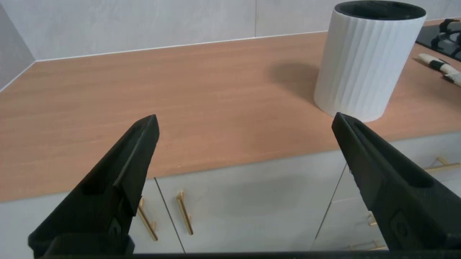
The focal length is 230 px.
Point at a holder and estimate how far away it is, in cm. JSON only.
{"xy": [367, 61], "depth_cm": 39.2}
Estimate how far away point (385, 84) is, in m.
0.410
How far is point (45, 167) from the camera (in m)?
0.406
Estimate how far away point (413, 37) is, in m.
0.362
